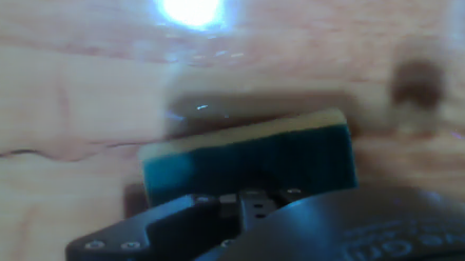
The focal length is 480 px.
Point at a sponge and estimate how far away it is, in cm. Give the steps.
Location: (290, 152)
Endpoints: (144, 181), (351, 146)
Size in the image = √((351 - 144)² + (181 - 146)²) = 210 px
Physical size ≈ 8.9 cm
Depth = focal length · physical size / size in the image = 480 · 8.9 / 210 = 20.3 cm
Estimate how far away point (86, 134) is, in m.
0.244
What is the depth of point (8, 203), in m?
0.247
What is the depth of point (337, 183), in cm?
20.1
